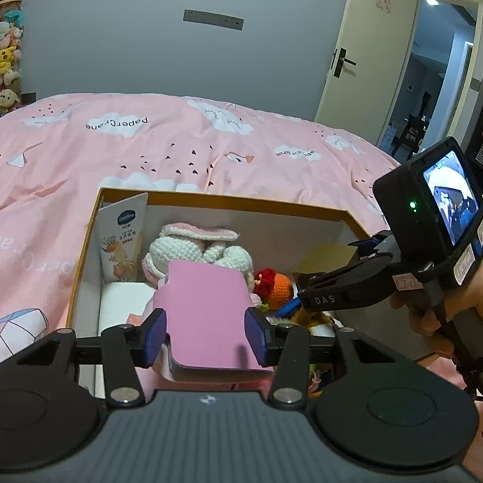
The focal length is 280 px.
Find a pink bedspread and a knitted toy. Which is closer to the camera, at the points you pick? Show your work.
Pink bedspread: pixel (80, 146), depth ≈ 54.3 cm
Knitted toy: pixel (180, 240), depth ≈ 27.7 cm
Comparison: 27.7 < 54.3
Closer: knitted toy
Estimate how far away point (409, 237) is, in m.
0.123
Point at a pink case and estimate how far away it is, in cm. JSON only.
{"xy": [204, 301], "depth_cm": 20.6}
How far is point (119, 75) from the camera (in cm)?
165.2
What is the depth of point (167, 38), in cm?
152.9
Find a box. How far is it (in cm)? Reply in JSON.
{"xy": [279, 232], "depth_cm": 32.1}
